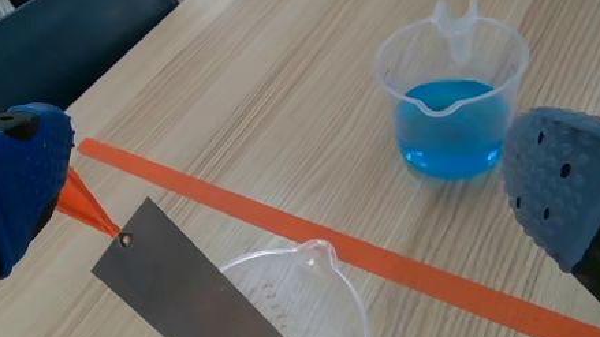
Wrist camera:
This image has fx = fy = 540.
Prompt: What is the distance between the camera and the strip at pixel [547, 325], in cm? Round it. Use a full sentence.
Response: The range from the camera to the strip at pixel [547, 325] is 29 cm.

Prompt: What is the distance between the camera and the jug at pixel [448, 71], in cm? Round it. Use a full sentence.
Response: The range from the camera to the jug at pixel [448, 71] is 40 cm.

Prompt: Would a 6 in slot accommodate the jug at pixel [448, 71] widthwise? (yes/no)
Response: Yes

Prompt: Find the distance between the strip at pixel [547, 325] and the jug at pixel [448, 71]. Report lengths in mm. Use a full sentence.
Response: Taking depth into account, the strip at pixel [547, 325] and the jug at pixel [448, 71] are 190 mm apart.

